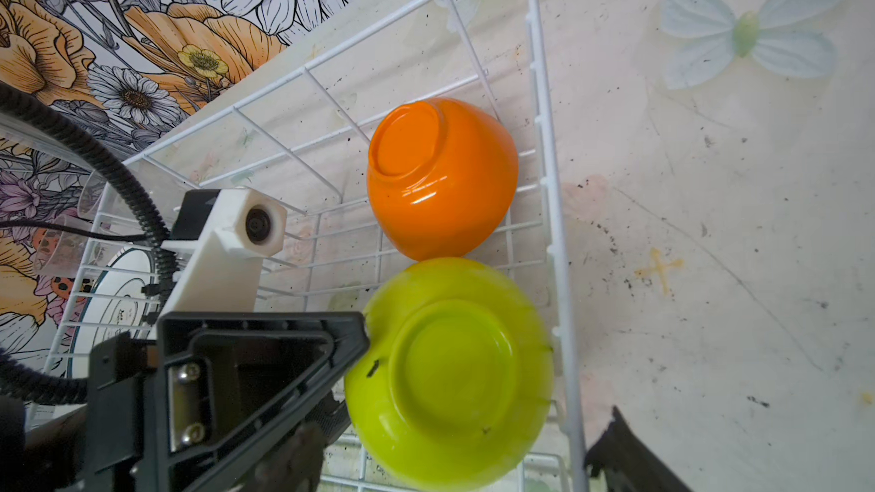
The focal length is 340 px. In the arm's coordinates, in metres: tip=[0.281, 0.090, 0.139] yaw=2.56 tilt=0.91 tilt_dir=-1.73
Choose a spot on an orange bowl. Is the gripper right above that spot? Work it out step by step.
Orange bowl: at (442, 175)
Spot straight below the gripper: (506, 424)
Gap right in the picture ≈ -0.042 m
Gap up in the picture ≈ 0.122 m
Picture right, in the arm's axes = (cos(yaw), sin(yaw)) = (cos(2.56), sin(2.56)) = (-0.836, 0.549)
Picture up, in the arm's axes = (-sin(yaw), cos(yaw)) = (-0.549, -0.836)
Move = gap right * picture right + gap up * picture up = -0.042 * (-0.836, 0.549) + 0.122 * (-0.549, -0.836) = (-0.032, -0.125) m
New position = tip + move = (0.281, 0.090) + (-0.032, -0.125) = (0.249, -0.035) m
Length of the move = sqrt((-0.032)^2 + (-0.125)^2) = 0.129 m
Lined up (within 0.02 m)? 0.129 >= 0.02, so no
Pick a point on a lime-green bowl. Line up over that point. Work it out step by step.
Lime-green bowl: at (447, 373)
Spot straight below the gripper: (506, 424)
Gap right in the picture ≈ -0.020 m
Gap up in the picture ≈ 0.018 m
Picture right, in the arm's axes = (cos(yaw), sin(yaw)) = (cos(2.56), sin(2.56)) = (-0.836, 0.549)
Picture up, in the arm's axes = (-sin(yaw), cos(yaw)) = (-0.549, -0.836)
Move = gap right * picture right + gap up * picture up = -0.020 * (-0.836, 0.549) + 0.018 * (-0.549, -0.836) = (0.007, -0.026) m
New position = tip + move = (0.281, 0.090) + (0.007, -0.026) = (0.288, 0.064) m
Length of the move = sqrt(0.007^2 + (-0.026)^2) = 0.027 m
Lined up before moving (within 0.02 m)? 0.027 >= 0.02, so no
